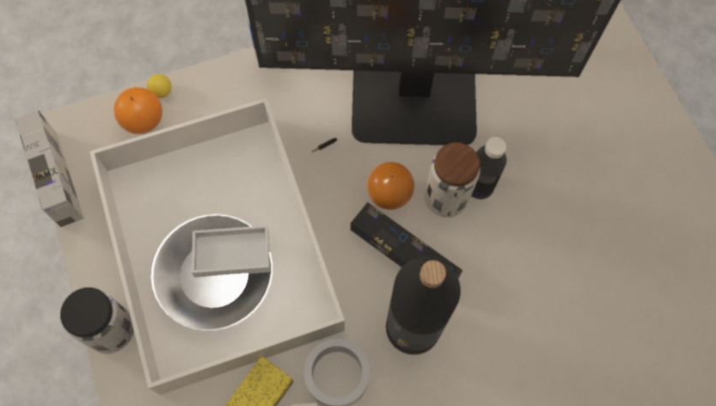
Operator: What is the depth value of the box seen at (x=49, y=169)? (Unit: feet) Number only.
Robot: 4.0
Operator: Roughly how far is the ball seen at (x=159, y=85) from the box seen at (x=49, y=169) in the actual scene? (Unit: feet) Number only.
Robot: 0.8
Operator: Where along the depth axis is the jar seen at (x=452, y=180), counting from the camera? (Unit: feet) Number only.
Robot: 3.7
